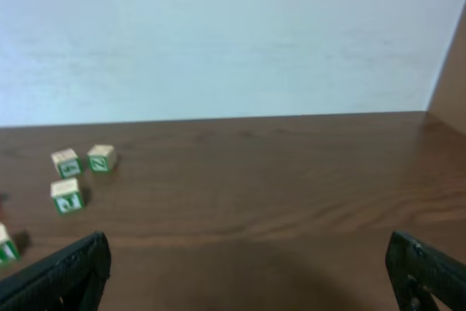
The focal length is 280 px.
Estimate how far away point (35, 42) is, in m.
0.51
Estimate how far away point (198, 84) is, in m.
0.60
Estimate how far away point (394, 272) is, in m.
0.09
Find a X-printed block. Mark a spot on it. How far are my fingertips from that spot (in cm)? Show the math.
Where the fingertips would meet: at (242, 257), depth ≈ 9.5 cm
X-printed block: at (65, 191), depth ≈ 35.1 cm
Forward = object depth − fingertip depth = 35.1 − 9.5 = 25.6 cm
Right of the fingertips ≈ -22.5 cm
Down from the fingertips ≈ 1.2 cm
Distance = √(forward² + right² + down²) = √(25.6² + (-22.5)² + 1.2²) = 34.1 cm
